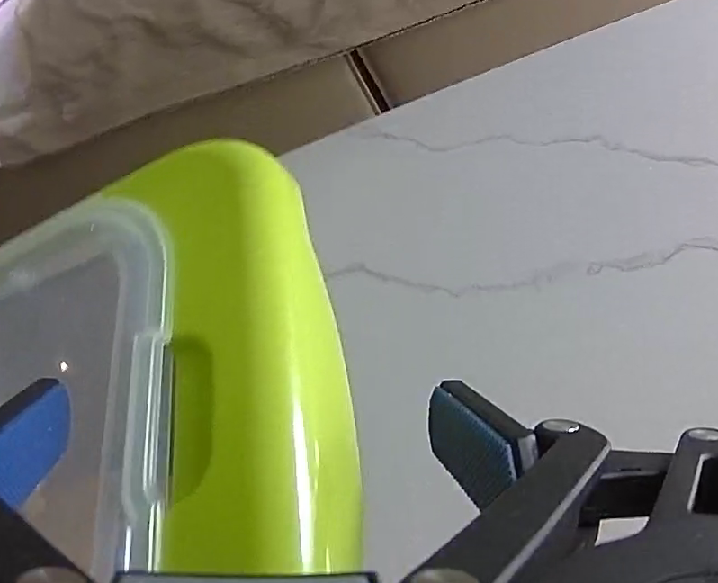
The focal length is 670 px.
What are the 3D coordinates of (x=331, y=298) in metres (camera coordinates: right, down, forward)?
(-0.015, 0.004, 0.377)

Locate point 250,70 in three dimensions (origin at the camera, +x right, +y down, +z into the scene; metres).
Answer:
(-0.134, -0.280, 0.814)

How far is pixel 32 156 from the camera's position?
0.864m

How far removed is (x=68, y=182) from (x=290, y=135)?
33.6cm

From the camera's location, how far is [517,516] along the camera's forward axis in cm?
7.6

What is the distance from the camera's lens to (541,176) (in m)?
0.366

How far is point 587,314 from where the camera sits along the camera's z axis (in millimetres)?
303

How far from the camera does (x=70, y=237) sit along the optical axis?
0.204 meters

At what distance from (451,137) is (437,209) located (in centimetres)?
6.0

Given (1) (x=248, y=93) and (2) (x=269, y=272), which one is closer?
(2) (x=269, y=272)

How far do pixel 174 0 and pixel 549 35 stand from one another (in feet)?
1.572

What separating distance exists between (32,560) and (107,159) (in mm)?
916

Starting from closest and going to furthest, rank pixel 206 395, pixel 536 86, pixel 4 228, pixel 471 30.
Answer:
pixel 206 395 < pixel 536 86 < pixel 471 30 < pixel 4 228

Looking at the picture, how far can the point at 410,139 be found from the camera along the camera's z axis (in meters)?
0.430

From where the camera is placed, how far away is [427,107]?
44.5cm

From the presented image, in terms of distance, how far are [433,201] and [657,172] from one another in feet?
0.431

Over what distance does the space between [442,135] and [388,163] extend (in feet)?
0.130

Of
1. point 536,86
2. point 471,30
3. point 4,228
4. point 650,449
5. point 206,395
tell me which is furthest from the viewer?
point 4,228

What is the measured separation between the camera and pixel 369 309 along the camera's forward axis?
36.0 centimetres

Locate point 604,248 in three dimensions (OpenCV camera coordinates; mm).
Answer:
(123, -19, 320)

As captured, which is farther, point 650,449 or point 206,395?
point 650,449

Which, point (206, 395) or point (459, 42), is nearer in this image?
point (206, 395)

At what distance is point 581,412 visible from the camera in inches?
10.87
